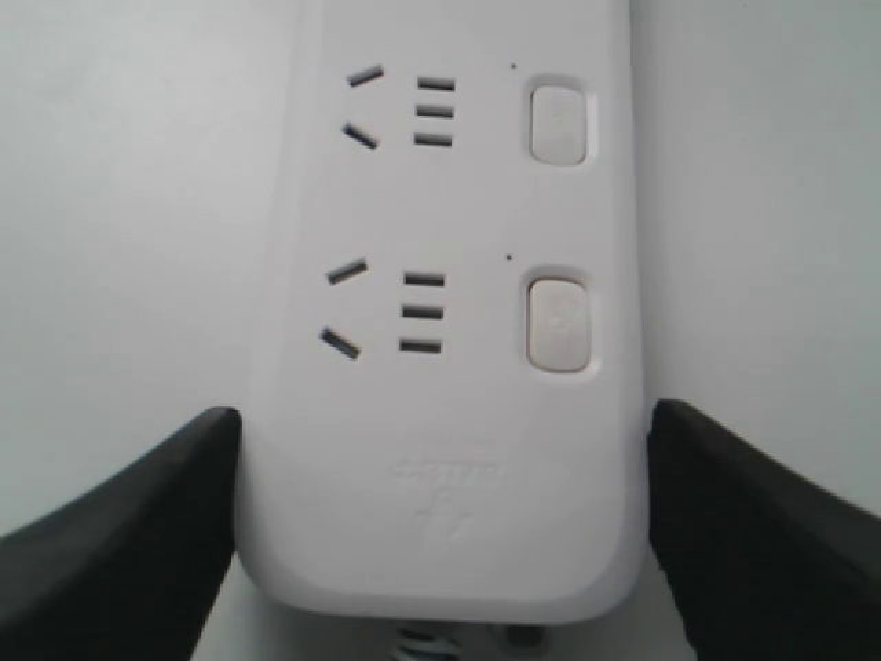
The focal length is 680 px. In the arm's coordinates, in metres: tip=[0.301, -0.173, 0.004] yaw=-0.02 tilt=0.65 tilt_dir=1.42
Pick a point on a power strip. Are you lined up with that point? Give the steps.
Power strip: pixel (441, 344)
Where the gripper would land if lowered vertically: (447, 480)
Offset right in the picture ≈ -0.001 m
Offset up in the picture ≈ 0.022 m
Picture right, in the arm's axes = (cos(yaw), sin(yaw)) = (cos(-0.02), sin(-0.02)) = (1.000, -0.020)
Picture up, in the arm's axes = (-sin(yaw), cos(yaw)) = (0.020, 1.000)
Move = offset right × picture right + offset up × picture up = -0.001 × (1.000, -0.020) + 0.022 × (0.020, 1.000) = (-0.001, 0.022) m
New position = tip + move = (0.301, -0.173) + (-0.001, 0.022) = (0.300, -0.151) m
Length of the move = √((-0.001)² + 0.022²) = 0.022 m
Lined up (within 0.02 m)? 0.022 ≥ 0.02, so no
